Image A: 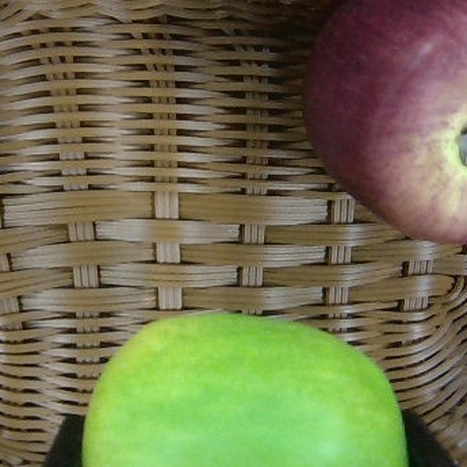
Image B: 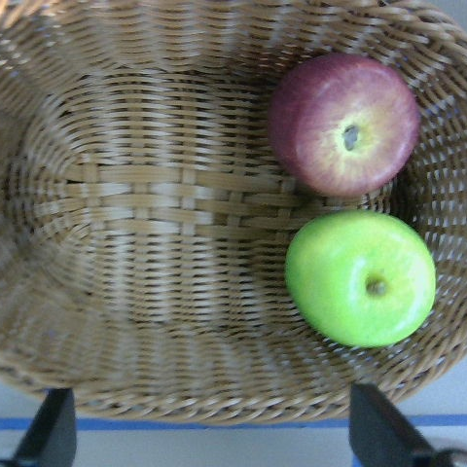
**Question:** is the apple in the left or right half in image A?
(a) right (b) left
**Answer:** (a) right

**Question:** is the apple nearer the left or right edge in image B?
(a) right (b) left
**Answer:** (a) right

